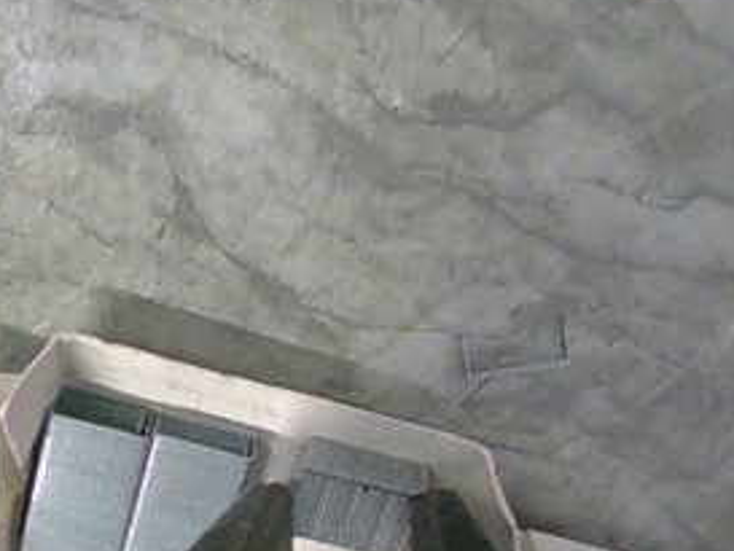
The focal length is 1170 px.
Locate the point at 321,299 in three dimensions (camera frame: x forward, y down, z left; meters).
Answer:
(0.142, 0.003, 0.005)

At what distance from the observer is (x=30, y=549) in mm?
149

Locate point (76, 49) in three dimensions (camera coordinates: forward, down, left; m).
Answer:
(0.130, -0.024, 0.032)

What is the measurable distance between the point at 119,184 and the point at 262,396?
0.031m

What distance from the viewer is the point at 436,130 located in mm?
133

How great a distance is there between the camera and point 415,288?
0.141m

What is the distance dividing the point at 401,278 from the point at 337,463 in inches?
1.03

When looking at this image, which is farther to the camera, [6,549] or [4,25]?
[6,549]

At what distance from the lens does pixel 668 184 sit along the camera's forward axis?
13.5 cm

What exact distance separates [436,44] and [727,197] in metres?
0.038

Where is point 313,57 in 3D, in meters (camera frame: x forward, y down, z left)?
(0.130, -0.024, 0.006)

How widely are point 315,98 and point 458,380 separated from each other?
0.040 m

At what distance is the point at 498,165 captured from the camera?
13.4 cm

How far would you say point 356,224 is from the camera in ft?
0.452

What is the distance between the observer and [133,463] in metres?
0.145

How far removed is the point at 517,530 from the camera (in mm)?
154

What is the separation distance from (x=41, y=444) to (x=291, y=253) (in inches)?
1.59

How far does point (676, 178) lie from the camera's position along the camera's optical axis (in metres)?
0.134

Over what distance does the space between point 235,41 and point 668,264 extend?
0.185ft
